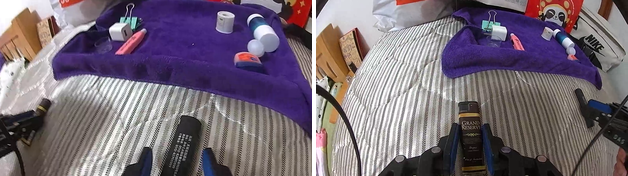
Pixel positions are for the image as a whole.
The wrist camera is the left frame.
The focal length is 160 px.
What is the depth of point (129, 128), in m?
0.153
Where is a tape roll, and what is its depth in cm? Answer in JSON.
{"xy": [225, 22], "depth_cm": 21.7}
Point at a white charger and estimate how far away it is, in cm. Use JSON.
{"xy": [120, 32], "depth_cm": 22.0}
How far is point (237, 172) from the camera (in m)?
0.123
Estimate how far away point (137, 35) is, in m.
0.223
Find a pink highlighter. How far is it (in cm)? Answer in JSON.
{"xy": [130, 43], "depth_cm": 21.2}
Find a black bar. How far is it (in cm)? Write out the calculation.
Position in the image: (180, 157)
Edges: (166, 156), (192, 165)
Apparent span = sqrt((192 - 166)^2 + (165 - 156)^2) = 28 px
Real span ≈ 2.2 cm
Depth = focal length * real span / apparent span = 160 * 2.2 / 28 = 12.6 cm
